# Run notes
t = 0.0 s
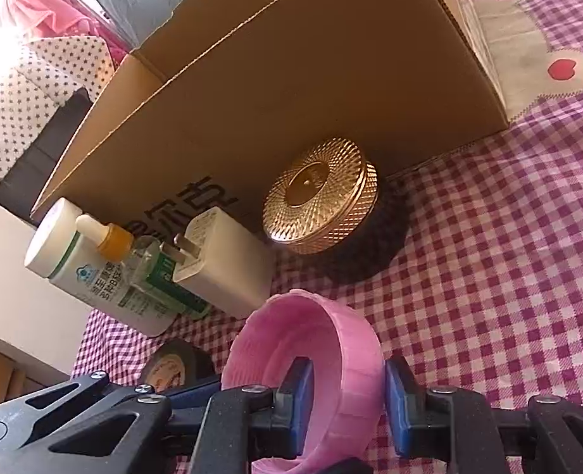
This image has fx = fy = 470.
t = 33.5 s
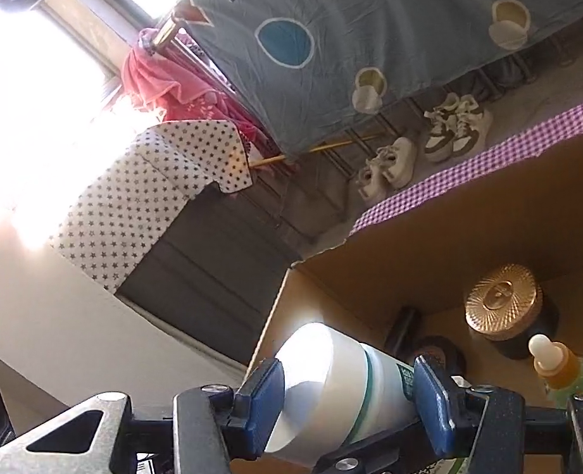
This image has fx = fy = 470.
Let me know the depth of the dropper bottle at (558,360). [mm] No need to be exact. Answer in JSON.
{"result_mm": 188}

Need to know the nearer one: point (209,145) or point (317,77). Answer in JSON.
{"result": "point (209,145)"}

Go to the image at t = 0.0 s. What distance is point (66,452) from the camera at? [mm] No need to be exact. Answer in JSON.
{"result_mm": 71}

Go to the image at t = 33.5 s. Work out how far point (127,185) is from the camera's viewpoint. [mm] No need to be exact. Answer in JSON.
{"result_mm": 1221}

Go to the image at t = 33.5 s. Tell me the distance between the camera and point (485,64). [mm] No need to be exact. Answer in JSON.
{"result_mm": 1396}

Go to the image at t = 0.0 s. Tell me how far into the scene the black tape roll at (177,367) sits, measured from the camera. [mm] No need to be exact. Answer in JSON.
{"result_mm": 259}

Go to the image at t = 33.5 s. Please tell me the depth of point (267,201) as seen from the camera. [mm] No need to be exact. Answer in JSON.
{"result_mm": 2049}

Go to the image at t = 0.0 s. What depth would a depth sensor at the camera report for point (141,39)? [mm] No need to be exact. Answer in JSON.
{"result_mm": 1739}

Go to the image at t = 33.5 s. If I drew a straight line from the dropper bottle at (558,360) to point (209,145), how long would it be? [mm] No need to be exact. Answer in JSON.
{"result_mm": 1320}

